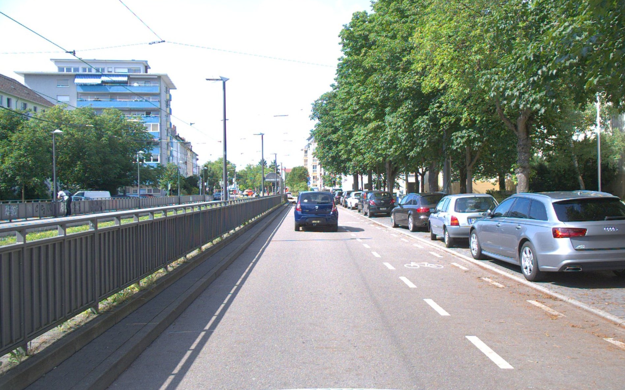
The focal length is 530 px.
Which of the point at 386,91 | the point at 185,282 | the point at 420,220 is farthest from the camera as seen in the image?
the point at 386,91

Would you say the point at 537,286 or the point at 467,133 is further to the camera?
the point at 467,133

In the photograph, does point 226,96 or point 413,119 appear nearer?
point 226,96

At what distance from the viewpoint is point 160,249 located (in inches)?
312

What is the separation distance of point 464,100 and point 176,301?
18.4 m

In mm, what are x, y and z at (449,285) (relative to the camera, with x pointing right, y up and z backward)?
(2251, -1422, -8771)

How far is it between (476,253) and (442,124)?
552 inches

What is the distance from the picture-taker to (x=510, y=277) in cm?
967

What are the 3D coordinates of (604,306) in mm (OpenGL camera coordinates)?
(3884, -1421, -7090)

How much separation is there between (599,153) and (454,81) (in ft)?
66.0

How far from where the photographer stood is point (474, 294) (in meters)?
8.01

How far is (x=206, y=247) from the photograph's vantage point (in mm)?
12075

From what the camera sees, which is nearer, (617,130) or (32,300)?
(32,300)

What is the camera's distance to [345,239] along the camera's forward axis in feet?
56.3

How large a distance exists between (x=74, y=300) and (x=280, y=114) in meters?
42.0

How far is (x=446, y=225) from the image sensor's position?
589 inches

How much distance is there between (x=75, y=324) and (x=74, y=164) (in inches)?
2299

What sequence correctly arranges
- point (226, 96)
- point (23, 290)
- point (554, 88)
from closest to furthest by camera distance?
point (23, 290)
point (554, 88)
point (226, 96)

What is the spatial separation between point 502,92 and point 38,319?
13.6 m

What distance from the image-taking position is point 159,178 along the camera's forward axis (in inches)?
3137

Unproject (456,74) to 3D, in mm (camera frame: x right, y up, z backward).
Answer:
(5363, 4262, -19810)

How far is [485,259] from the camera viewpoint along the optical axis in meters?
11.9

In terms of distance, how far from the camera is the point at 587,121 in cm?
4243
